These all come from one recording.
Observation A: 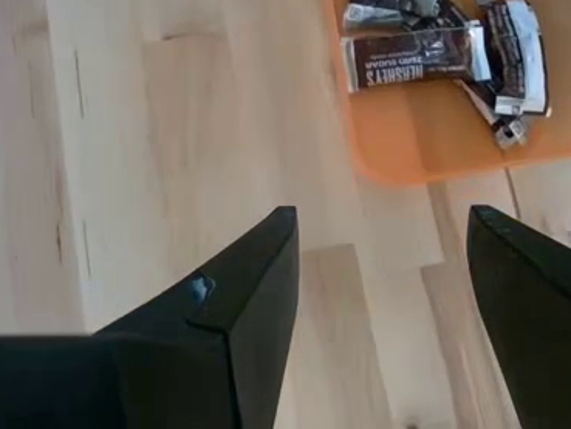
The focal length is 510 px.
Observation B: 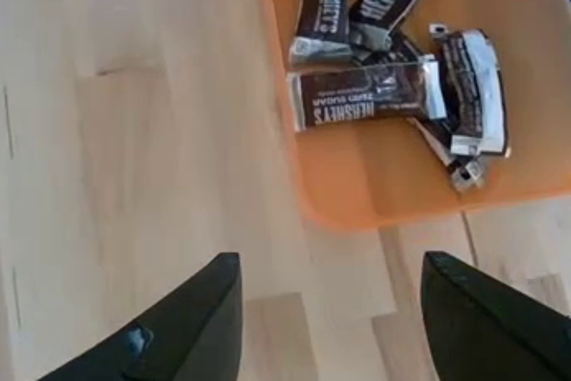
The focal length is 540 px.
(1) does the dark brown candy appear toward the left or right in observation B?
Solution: right
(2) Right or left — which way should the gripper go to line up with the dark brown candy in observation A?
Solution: right
